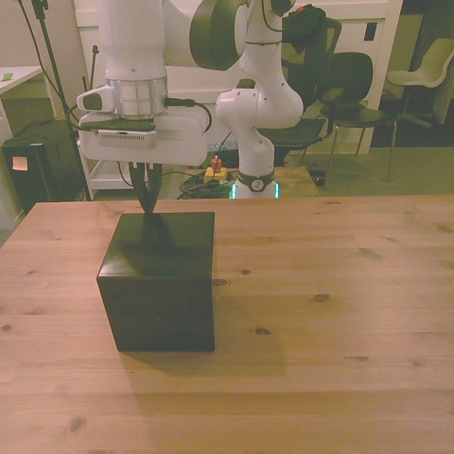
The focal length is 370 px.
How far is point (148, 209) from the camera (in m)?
0.622
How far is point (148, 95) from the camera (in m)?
0.503
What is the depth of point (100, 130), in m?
0.565
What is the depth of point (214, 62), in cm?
52.0
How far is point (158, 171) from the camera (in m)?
0.594
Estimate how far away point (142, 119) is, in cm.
52.9
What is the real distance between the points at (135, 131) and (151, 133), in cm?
2.5
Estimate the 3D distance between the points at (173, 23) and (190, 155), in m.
0.181
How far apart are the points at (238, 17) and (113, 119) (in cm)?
22.4
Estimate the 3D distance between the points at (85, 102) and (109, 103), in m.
0.040
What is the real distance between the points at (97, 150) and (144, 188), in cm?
9.3
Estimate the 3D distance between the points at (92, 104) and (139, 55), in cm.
10.3
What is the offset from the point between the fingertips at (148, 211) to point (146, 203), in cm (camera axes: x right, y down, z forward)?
-0.3, -1.2, -1.3
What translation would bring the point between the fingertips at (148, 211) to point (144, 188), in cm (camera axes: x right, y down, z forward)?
-0.4, -3.6, -2.9
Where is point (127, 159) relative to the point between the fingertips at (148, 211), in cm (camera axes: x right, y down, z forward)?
-2.7, -8.0, -5.2
